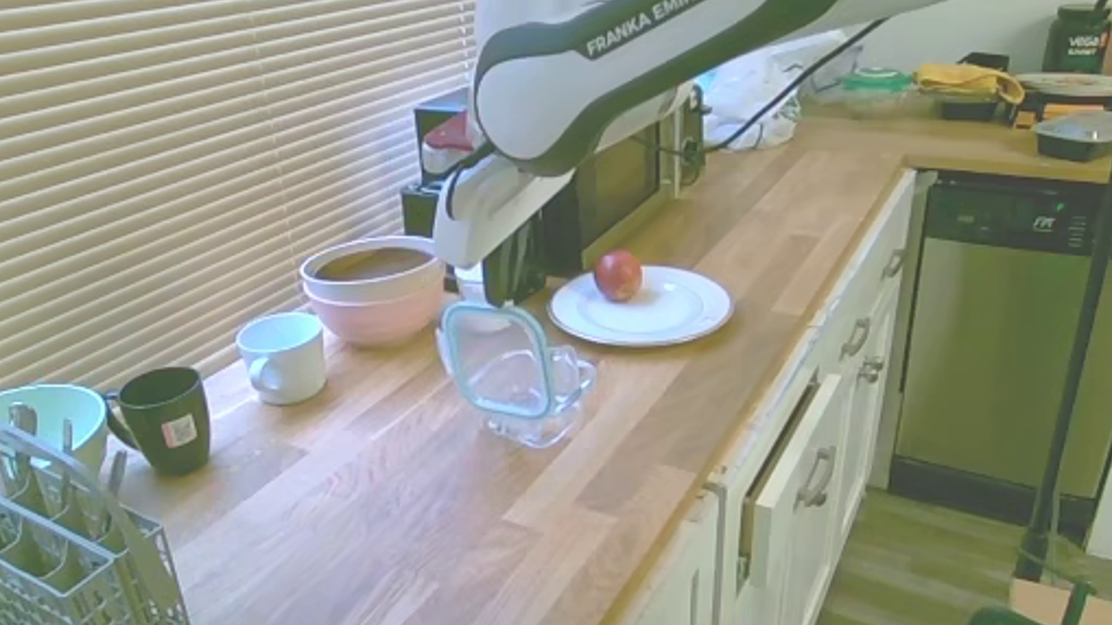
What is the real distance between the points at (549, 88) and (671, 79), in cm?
7.8
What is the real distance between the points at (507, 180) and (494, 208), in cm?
2.6
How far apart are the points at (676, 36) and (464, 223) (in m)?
0.26
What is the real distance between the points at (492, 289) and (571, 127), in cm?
31.5
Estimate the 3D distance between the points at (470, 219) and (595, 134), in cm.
17.0
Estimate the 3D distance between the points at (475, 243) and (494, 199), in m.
0.04
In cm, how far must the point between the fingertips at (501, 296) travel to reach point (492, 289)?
1.6
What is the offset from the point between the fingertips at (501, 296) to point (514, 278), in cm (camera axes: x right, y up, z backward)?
1.3, 1.6, 1.7
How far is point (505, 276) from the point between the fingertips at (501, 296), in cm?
4.1
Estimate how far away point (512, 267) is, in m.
0.81
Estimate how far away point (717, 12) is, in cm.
45.6
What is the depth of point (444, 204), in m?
0.68
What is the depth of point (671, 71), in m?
0.48
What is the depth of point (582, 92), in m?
0.52
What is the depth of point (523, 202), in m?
0.75
